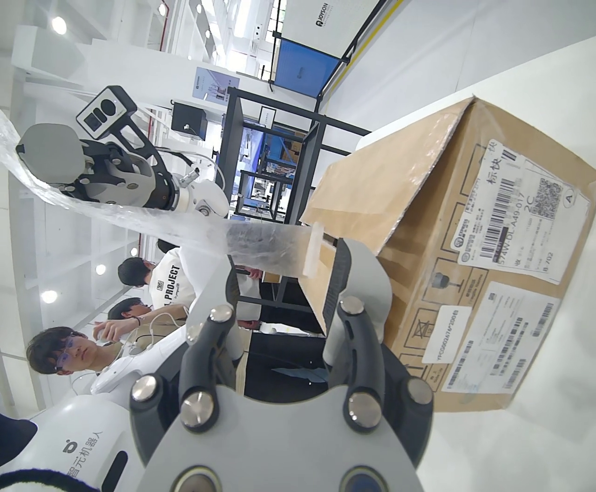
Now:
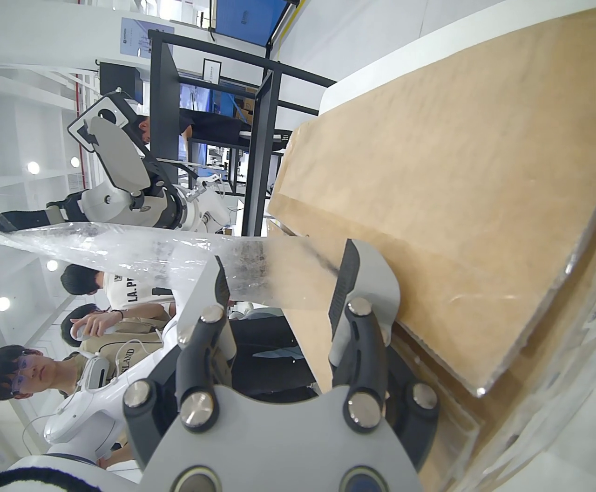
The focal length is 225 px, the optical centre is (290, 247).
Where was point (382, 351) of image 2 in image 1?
on the gripper
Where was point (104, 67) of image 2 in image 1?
[177, 106]
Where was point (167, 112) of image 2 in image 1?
[231, 152]
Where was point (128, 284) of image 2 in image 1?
[173, 286]
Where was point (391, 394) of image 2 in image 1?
on the gripper
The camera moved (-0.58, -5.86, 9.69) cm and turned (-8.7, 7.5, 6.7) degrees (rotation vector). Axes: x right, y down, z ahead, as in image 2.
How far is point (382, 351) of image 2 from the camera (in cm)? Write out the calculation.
Same point in image 1: it moves with the camera, so can't triangulate
Estimated depth ≈ 7.0 cm
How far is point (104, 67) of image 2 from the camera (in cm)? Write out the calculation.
Same point in image 1: (177, 106)
Lens distortion: too large to triangulate
Estimated depth ≈ 246.5 cm
